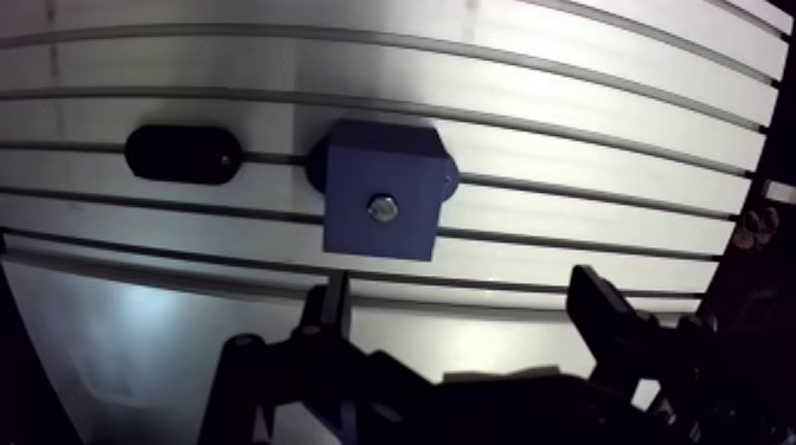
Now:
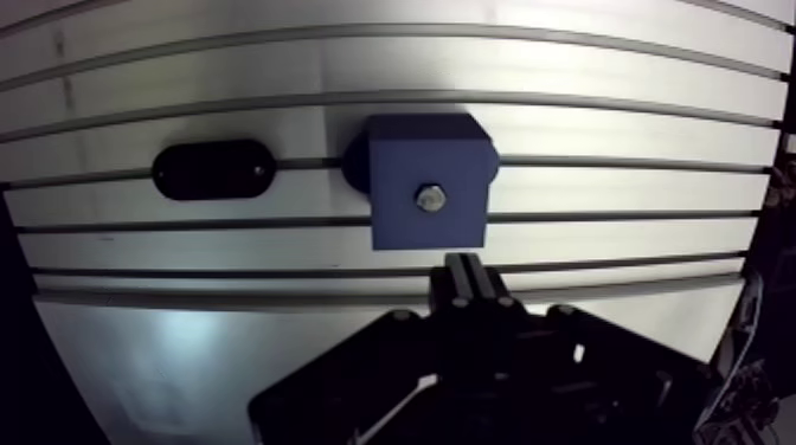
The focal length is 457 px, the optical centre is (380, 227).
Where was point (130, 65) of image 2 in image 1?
[116, 43]
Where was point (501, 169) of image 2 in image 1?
[461, 187]
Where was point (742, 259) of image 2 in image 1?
[698, 301]
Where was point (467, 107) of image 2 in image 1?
[435, 122]
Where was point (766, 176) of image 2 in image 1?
[732, 224]
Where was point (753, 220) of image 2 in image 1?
[714, 264]
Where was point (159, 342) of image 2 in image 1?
[115, 313]
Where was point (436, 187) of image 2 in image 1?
[389, 199]
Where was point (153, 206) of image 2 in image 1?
[123, 181]
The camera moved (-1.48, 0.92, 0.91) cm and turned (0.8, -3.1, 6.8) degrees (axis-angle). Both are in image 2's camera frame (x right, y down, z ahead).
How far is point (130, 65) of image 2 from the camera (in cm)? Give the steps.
Match in image 1: (116, 43)
Lens distortion: too large to triangulate
Depth: about 30.2 cm
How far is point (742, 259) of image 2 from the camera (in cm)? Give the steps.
Match in image 1: (698, 301)
Lens distortion: too large to triangulate
Depth: about 39.1 cm
